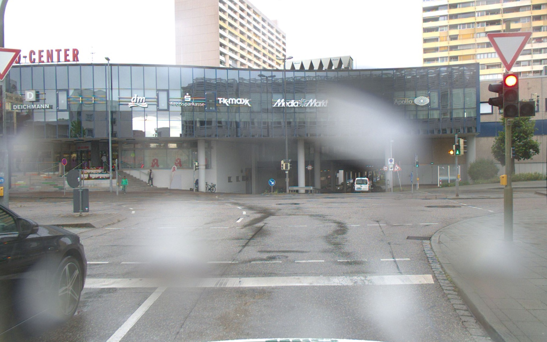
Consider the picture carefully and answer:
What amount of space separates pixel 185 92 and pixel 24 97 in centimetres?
3642

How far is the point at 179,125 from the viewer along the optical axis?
46.4 meters

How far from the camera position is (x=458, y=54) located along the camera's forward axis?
920 centimetres

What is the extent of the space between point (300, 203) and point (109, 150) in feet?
122

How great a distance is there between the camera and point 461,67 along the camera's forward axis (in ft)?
30.1

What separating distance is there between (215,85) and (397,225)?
125ft

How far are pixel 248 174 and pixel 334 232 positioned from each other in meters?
51.8

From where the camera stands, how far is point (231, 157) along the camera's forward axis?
56820 millimetres

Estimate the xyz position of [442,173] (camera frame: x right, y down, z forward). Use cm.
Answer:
(2007, 58, 5614)

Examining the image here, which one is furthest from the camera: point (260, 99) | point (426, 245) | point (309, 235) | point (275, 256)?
point (260, 99)

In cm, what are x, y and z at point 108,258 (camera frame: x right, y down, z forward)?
(-276, 141, 750)

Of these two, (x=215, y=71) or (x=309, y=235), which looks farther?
(x=215, y=71)

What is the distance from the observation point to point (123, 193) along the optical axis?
1742 inches

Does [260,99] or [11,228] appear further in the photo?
[260,99]

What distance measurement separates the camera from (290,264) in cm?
701

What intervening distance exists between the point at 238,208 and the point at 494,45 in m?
12.7

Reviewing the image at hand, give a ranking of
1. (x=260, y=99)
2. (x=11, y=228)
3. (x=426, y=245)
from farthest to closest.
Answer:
(x=260, y=99)
(x=426, y=245)
(x=11, y=228)

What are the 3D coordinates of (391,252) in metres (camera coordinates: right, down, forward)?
(1.91, 1.36, 7.77)

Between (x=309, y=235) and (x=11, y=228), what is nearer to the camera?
(x=11, y=228)

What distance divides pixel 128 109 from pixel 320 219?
3641cm

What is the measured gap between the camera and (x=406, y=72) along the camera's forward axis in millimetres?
49795

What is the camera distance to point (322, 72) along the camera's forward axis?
164 feet

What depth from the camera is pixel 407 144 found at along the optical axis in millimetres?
57380
